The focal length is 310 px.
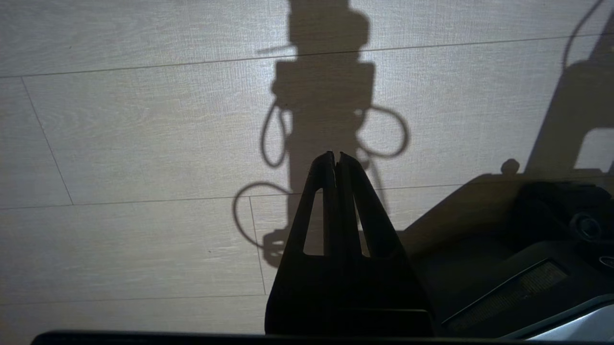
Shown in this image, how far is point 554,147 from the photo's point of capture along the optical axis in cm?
44.0

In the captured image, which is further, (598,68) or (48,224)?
(48,224)

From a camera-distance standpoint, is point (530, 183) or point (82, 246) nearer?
point (530, 183)

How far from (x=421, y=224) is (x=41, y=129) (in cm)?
58.5

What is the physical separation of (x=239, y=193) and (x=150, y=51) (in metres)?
0.23

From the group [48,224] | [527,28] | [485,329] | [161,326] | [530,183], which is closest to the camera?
[485,329]

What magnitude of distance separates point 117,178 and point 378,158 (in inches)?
15.58

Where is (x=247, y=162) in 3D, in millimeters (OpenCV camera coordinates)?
(-88, -22, 457)

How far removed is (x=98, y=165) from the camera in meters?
0.47

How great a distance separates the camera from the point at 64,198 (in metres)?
0.49

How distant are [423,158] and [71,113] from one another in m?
0.51

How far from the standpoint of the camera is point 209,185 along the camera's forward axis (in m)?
0.47

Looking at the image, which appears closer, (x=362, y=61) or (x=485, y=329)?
(x=485, y=329)

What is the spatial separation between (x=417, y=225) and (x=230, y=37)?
1.260 feet

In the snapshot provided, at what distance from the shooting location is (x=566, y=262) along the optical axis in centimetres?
27.5

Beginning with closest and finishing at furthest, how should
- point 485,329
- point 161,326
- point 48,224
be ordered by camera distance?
1. point 485,329
2. point 48,224
3. point 161,326

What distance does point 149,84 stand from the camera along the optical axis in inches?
16.44

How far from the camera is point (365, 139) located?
17.37 inches

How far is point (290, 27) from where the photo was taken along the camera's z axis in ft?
1.27

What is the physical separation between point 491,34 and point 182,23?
38.8 centimetres

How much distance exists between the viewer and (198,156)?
45.5 cm

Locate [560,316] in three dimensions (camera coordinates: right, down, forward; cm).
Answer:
(20.3, 11.1, 24.8)

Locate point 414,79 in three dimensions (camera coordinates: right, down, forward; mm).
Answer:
(140, -130, 409)
